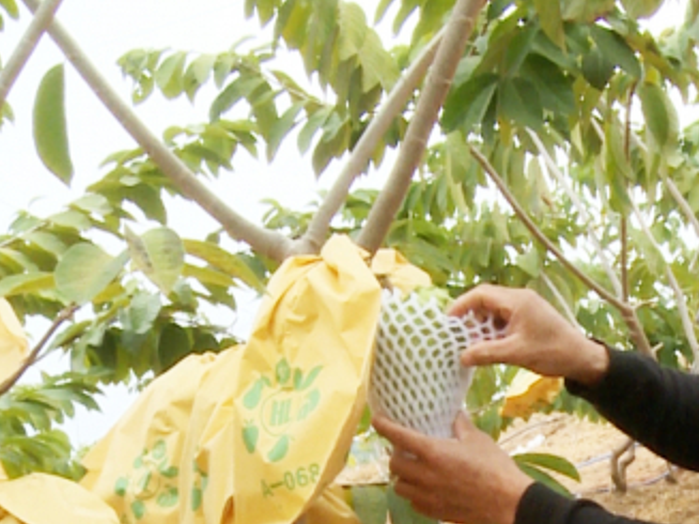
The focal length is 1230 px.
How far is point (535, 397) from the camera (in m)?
2.080
